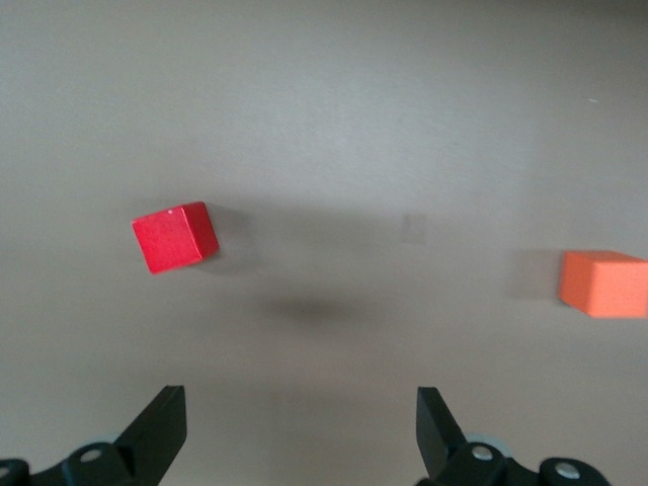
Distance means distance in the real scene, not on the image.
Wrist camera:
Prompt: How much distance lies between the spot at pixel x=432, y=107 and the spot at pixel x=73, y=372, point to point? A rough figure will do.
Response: 0.45 m.

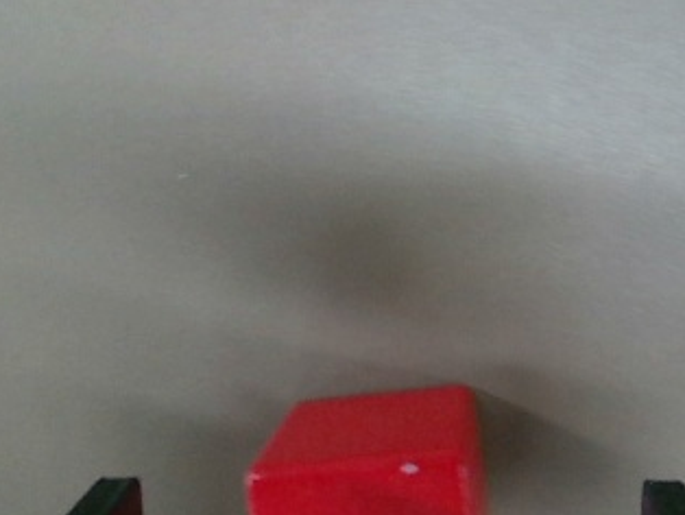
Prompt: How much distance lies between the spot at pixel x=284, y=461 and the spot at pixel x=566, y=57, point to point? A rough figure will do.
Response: 0.12 m.

